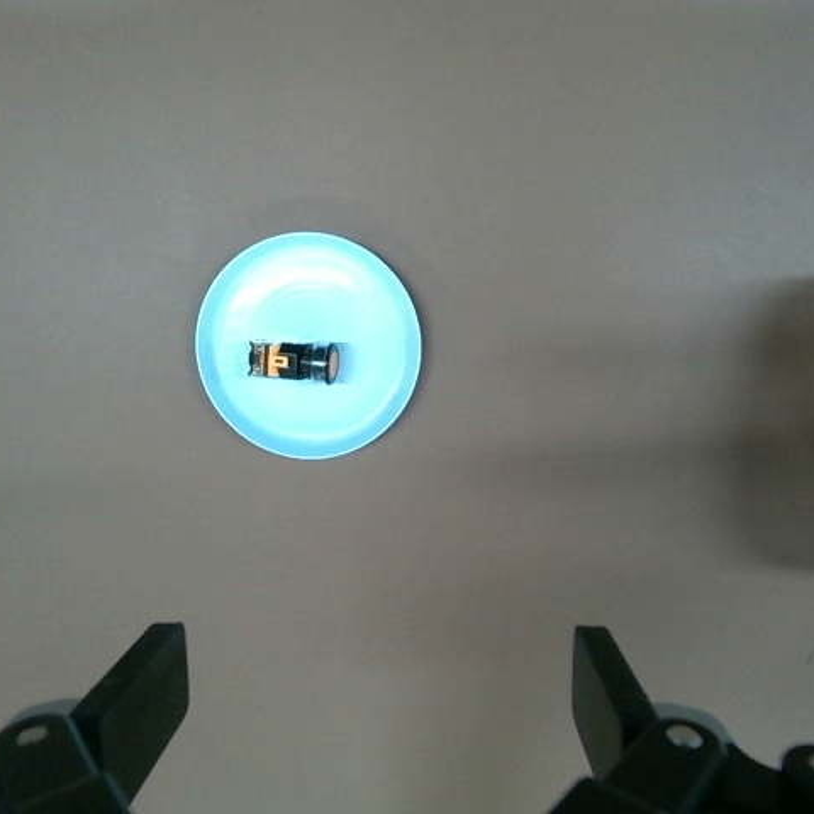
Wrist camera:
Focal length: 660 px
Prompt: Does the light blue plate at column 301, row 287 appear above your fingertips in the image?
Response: Yes.

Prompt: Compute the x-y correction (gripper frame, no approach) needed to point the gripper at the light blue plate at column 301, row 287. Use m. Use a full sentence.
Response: Pointing the fingers straight at the light blue plate calls for a shift of 0.089 m left and 0.133 m up.

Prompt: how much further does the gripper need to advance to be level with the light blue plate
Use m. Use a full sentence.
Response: Projected onto the approach axis, the distance from the fingertips to the light blue plate comes to 0.390 m.

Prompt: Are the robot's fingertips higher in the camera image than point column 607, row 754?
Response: Yes.

